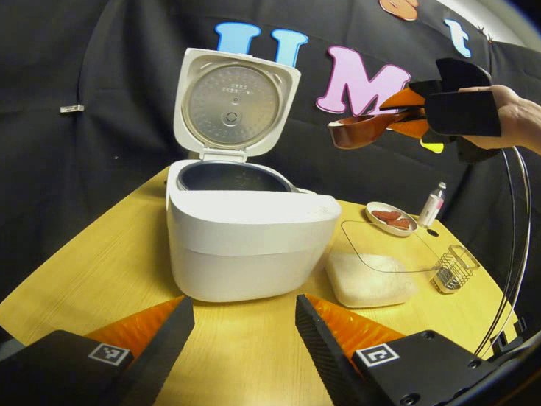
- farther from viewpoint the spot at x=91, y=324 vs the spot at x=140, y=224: the spot at x=140, y=224
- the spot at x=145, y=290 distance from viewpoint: 30 cm
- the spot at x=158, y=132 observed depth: 74 cm
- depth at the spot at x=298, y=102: 75 cm
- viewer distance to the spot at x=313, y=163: 86 cm
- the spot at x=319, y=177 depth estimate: 88 cm
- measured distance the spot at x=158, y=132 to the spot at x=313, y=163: 59 cm
